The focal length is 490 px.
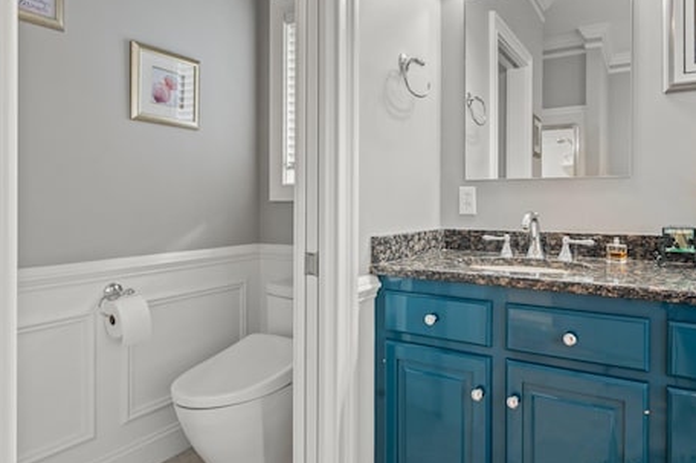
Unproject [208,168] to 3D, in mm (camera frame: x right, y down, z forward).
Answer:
(-676, -311, 2488)

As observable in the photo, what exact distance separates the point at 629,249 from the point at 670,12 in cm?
84

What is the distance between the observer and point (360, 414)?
163cm

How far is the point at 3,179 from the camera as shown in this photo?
2.53ft

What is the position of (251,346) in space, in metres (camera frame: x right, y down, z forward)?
(-0.42, 0.51, 2.29)

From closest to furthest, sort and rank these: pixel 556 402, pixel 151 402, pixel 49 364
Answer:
pixel 556 402, pixel 49 364, pixel 151 402

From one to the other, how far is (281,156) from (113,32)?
3.05 ft

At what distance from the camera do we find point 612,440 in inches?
48.8

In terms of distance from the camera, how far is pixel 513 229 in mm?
1938

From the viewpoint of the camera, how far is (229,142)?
8.47 feet

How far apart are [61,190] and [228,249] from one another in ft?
2.71

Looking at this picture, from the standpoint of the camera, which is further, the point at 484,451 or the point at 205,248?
the point at 205,248

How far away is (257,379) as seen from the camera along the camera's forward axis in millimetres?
1910

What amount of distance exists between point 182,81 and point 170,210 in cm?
59

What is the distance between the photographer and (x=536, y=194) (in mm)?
1886

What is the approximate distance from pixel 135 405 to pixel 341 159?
1465mm

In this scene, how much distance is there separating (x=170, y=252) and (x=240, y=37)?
117 centimetres

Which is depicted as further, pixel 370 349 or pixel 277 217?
pixel 277 217

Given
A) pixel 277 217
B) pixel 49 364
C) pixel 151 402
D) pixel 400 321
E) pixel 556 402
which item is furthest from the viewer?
pixel 277 217

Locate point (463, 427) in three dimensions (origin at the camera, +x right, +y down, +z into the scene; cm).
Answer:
(35, 59, 148)

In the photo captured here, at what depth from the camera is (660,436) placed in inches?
46.5

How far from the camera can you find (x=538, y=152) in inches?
73.3

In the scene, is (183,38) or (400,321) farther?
(183,38)
